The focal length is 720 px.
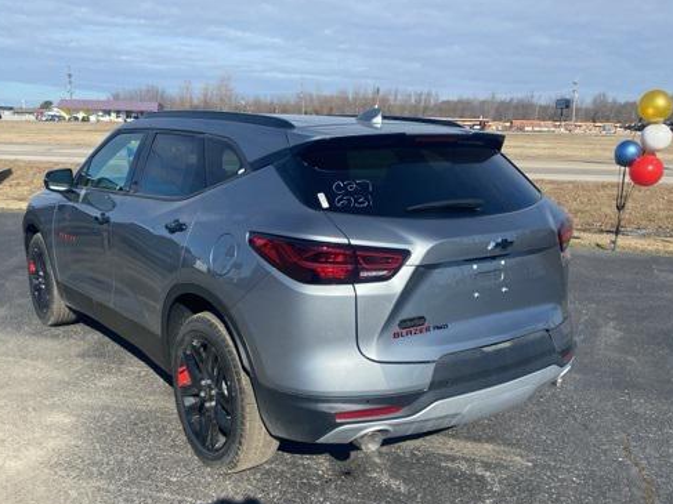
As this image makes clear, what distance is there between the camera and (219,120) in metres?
3.92

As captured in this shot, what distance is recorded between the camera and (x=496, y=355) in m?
3.19

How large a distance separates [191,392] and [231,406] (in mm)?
391

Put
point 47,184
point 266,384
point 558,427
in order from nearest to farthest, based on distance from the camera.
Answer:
point 266,384, point 558,427, point 47,184

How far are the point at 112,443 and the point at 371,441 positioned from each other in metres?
1.59

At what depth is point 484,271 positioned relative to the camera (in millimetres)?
3136

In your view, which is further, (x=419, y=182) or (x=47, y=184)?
(x=47, y=184)

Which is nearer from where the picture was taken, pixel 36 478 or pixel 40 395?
pixel 36 478

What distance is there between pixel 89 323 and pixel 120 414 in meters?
1.97

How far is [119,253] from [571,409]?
2.92 m

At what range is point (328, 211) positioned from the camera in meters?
2.95

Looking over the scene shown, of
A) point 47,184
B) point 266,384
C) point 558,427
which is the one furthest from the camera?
point 47,184

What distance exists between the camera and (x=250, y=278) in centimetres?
306

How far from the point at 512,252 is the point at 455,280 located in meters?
0.37

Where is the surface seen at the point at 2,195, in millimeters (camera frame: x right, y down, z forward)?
(-7165, -1215, 15242)

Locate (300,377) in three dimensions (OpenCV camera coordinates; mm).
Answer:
(-147, 515, 2925)

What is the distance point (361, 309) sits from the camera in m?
2.86

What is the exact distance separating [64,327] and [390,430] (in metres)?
3.79

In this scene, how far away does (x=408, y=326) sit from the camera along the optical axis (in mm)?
2943

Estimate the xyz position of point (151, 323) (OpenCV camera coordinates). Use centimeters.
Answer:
(-103, 40, 396)

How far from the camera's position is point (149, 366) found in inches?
197

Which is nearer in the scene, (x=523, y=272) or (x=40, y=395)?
(x=523, y=272)

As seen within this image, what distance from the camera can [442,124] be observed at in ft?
13.1
